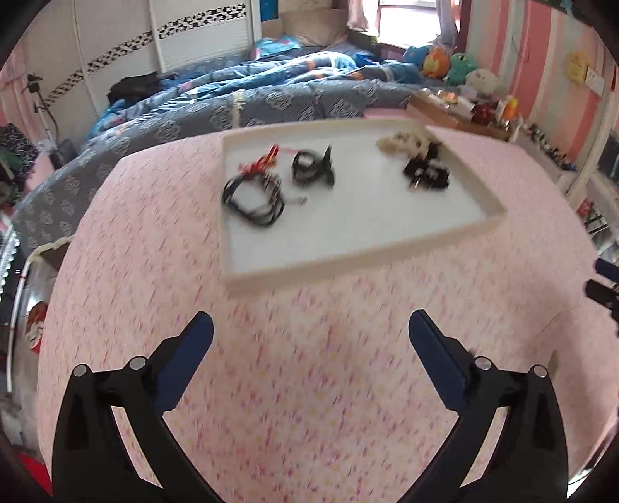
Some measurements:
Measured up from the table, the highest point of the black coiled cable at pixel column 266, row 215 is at 0.8 in.
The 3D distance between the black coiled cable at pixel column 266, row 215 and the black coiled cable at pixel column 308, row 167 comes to 3.0 in.
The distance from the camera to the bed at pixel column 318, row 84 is 25.7 in.
